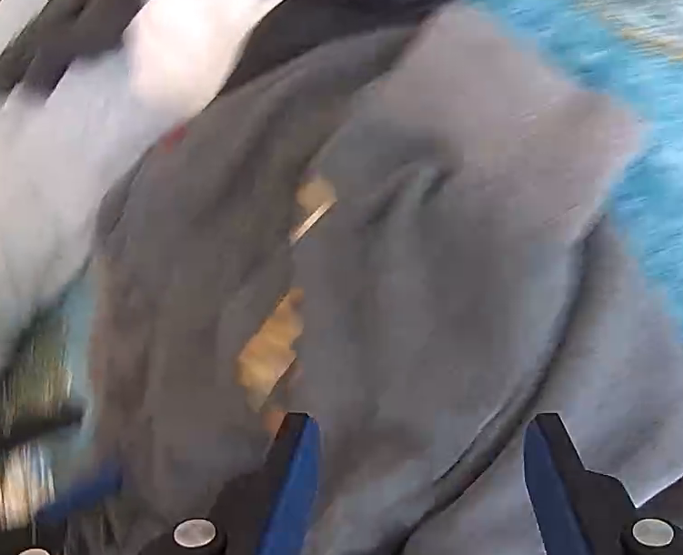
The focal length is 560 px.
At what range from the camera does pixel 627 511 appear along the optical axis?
0.243 ft

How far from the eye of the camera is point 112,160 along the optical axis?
425 mm

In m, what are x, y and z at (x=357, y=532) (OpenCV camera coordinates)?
(0.004, 0.084, 0.171)

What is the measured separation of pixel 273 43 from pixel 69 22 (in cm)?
27.4

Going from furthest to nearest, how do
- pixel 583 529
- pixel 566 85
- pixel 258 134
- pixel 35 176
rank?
1. pixel 35 176
2. pixel 258 134
3. pixel 566 85
4. pixel 583 529

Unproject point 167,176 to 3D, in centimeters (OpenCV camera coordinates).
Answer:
(-10.1, -5.7, 30.8)

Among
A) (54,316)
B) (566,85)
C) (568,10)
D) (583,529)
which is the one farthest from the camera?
(54,316)

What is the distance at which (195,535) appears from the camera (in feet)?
0.251

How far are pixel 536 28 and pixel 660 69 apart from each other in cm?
6.2

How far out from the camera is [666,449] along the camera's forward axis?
0.417 ft

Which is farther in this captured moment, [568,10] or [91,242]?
[91,242]

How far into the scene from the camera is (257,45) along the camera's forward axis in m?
0.288

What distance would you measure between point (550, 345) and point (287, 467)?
0.090 metres

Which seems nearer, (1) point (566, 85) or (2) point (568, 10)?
(1) point (566, 85)

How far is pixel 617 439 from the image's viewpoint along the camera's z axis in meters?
0.134

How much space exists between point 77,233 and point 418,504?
403 mm

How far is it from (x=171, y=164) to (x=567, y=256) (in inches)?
9.09

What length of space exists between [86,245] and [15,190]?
0.087 metres

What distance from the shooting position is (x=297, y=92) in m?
0.260

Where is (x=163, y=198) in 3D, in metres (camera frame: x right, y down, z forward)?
(-0.104, -0.045, 0.310)

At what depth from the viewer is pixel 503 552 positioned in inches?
5.90

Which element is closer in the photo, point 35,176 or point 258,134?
point 258,134

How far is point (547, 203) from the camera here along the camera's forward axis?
16.1cm
